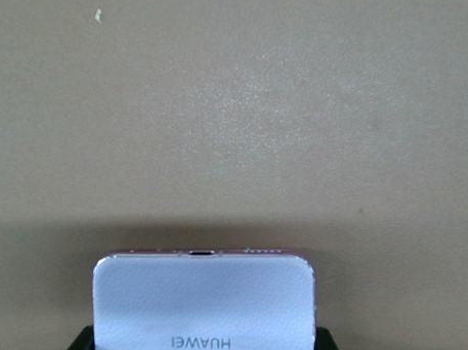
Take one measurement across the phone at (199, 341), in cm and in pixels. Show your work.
Physical span ≈ 7.1 cm
Endpoints: (95, 341), (313, 341)
Apparent span = 313 − 95 = 218 px
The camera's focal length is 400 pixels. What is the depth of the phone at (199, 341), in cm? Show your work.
Distance from the camera = focal length × physical span / apparent span = 400 × 7.1 / 218 = 13.0 cm
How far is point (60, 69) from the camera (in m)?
0.146
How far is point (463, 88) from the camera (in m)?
0.144
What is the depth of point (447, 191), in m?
0.145
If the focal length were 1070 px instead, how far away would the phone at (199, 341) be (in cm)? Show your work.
Distance from the camera = focal length × physical span / apparent span = 1070 × 7.1 / 218 = 34.8 cm
